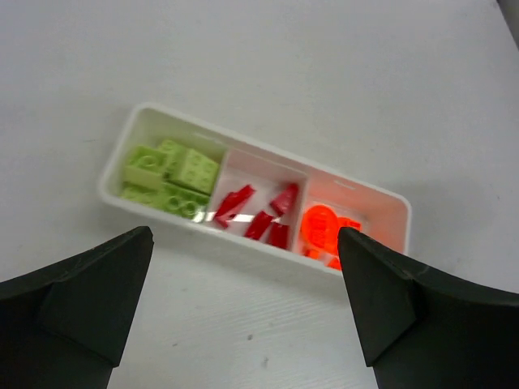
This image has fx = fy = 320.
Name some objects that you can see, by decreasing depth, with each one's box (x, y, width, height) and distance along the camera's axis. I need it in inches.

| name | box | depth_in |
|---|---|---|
| white divided tray | [99, 103, 312, 172] | 14.2 |
| red plastic piece | [270, 183, 28, 33] | 13.4 |
| orange plastic piece | [301, 205, 38, 54] | 13.3 |
| red plastic piece | [268, 222, 21, 27] | 13.2 |
| red plastic piece | [244, 211, 29, 29] | 13.1 |
| red plastic piece | [214, 185, 41, 44] | 12.8 |
| green toy brick | [157, 139, 29, 16] | 12.3 |
| green toy brick | [160, 183, 49, 37] | 11.9 |
| green toy brick | [166, 149, 53, 45] | 11.7 |
| green toy brick | [120, 184, 42, 23] | 11.6 |
| green toy brick | [123, 146, 46, 44] | 11.0 |

